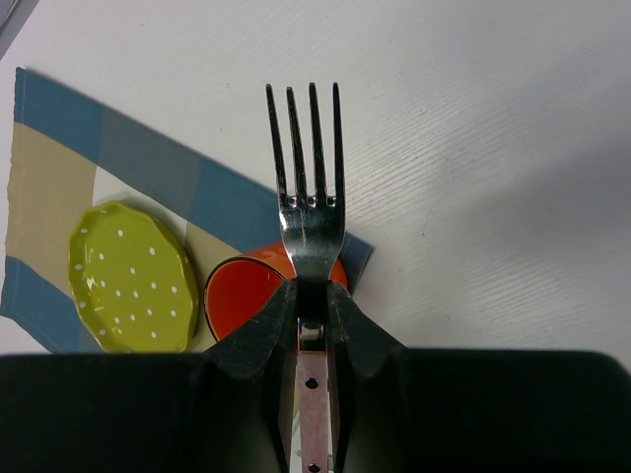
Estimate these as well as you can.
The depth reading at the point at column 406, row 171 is 29.0cm.
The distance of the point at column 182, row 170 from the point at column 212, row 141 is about 4.5cm.
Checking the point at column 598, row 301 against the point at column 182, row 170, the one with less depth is the point at column 598, row 301.
